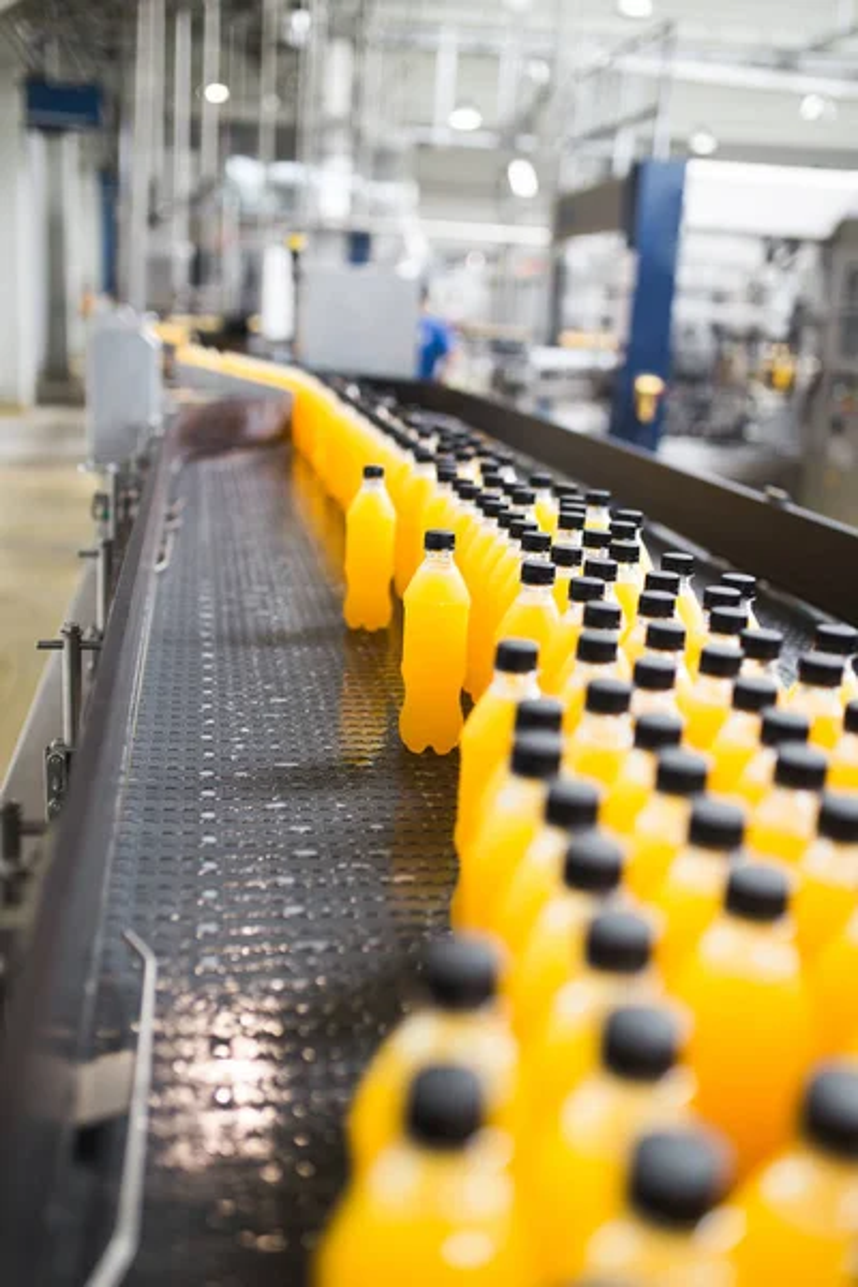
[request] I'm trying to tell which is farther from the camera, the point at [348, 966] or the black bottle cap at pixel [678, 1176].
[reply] the point at [348, 966]
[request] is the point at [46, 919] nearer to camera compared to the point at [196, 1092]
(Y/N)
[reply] Y
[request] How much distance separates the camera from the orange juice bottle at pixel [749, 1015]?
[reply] 789 millimeters
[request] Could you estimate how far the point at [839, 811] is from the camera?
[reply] 868 millimeters
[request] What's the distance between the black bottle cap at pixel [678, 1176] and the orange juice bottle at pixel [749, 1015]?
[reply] 179 millimeters
